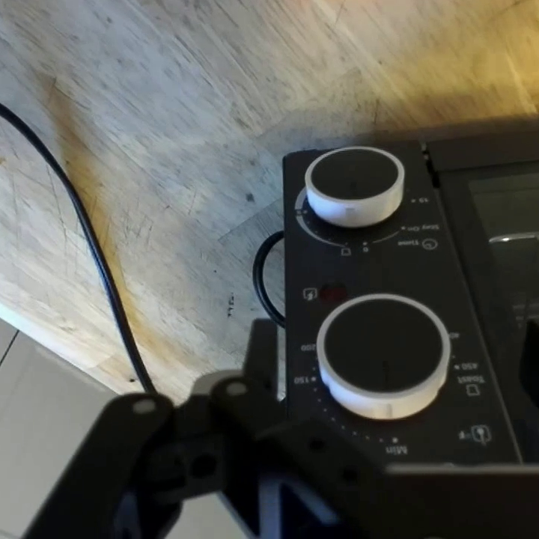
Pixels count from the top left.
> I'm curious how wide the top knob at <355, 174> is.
3.9 cm
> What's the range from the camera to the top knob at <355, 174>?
22.7 cm
